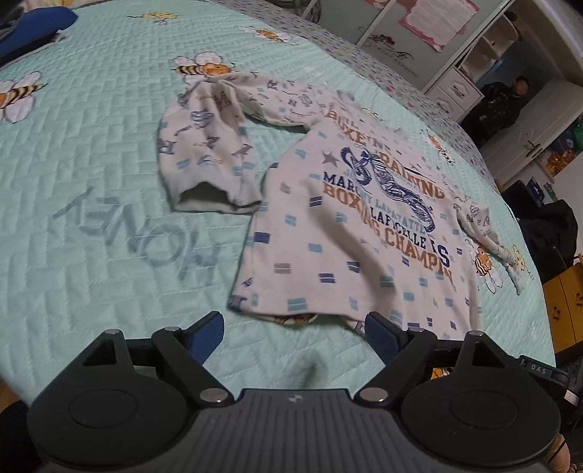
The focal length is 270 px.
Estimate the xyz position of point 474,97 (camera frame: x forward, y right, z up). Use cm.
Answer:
(173.9, 160.7, 137.7)

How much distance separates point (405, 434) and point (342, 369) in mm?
149

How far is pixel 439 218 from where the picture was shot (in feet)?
1.309

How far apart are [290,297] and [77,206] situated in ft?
0.580

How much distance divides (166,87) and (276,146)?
0.166 meters

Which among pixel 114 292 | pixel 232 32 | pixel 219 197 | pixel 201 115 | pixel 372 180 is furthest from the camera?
pixel 232 32

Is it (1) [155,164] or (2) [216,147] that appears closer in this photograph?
(1) [155,164]

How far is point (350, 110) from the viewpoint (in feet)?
1.572

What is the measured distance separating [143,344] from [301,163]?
0.811 feet

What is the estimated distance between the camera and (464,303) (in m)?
0.316

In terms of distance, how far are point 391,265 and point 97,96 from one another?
15.00 inches

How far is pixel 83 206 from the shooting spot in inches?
6.12

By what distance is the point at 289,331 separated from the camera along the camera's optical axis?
0.606ft

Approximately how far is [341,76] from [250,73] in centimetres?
38.6

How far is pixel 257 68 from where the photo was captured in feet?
1.323

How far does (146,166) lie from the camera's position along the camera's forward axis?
0.200 metres

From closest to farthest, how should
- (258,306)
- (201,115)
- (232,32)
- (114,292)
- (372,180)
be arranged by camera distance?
1. (114,292)
2. (258,306)
3. (201,115)
4. (372,180)
5. (232,32)

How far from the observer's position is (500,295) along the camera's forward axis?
0.411 meters

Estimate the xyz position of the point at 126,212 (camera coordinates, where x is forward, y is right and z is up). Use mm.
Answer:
(172, -124, 29)

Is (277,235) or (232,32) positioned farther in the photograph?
(232,32)

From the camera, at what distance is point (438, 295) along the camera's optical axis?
0.292 metres

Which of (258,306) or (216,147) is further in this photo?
(216,147)

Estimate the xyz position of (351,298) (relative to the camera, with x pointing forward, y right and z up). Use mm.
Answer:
(225, 49, -39)
